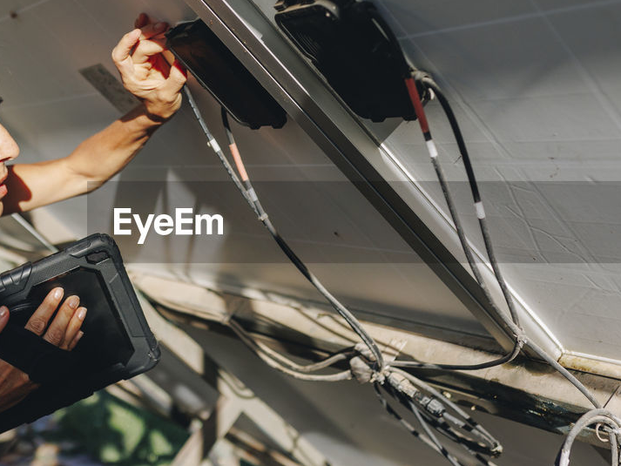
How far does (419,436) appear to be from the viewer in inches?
54.7

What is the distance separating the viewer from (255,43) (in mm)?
992

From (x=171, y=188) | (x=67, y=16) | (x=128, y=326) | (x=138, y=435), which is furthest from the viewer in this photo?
(x=138, y=435)

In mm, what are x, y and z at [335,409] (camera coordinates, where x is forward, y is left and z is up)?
(2387, -84, -614)

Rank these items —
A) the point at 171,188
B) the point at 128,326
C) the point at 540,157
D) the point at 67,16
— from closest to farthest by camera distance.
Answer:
the point at 540,157 → the point at 128,326 → the point at 67,16 → the point at 171,188

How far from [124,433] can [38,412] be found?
322 cm

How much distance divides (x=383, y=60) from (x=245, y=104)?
14.7 inches

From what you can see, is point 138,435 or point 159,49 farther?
point 138,435

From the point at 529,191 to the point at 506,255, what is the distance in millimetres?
175

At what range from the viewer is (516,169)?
3.33 ft

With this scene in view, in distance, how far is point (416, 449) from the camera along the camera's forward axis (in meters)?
2.23

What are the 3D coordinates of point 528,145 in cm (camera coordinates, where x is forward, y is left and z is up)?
(97, -30, 12)

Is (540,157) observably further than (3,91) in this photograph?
No

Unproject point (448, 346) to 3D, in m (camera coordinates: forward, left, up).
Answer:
(1.47, -0.29, -0.24)

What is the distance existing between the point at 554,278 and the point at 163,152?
972 mm

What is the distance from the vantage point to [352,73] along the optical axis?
0.95m

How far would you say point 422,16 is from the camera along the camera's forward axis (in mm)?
888

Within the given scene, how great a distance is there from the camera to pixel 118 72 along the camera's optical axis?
1456 millimetres

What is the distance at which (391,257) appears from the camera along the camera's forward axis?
145 centimetres

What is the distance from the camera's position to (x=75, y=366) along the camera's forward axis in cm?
118

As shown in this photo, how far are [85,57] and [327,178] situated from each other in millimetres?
659

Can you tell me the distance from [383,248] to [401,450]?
3.80 ft

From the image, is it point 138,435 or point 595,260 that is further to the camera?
point 138,435
